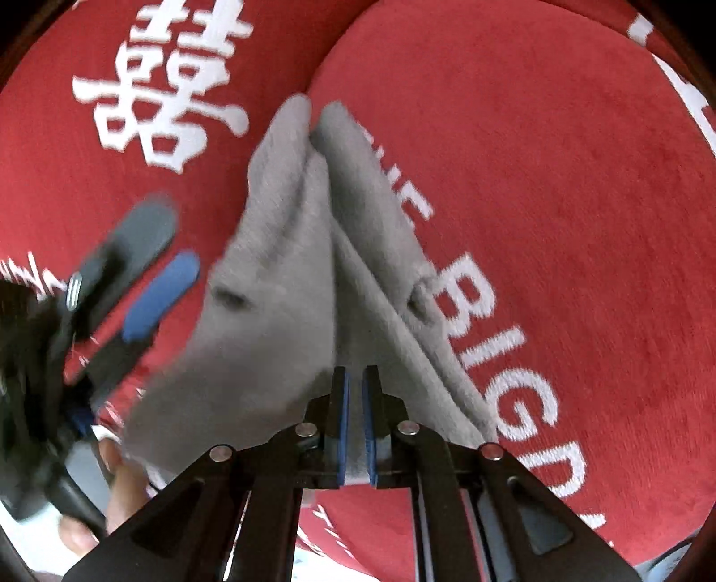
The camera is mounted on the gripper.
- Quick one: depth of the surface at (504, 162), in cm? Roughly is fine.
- 11 cm
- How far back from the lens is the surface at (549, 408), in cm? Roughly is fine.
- 10 cm
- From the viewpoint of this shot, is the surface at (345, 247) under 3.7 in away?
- No
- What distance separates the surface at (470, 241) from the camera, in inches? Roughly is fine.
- 5 in
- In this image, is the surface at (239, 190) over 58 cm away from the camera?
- No
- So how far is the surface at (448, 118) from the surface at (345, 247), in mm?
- 103 mm
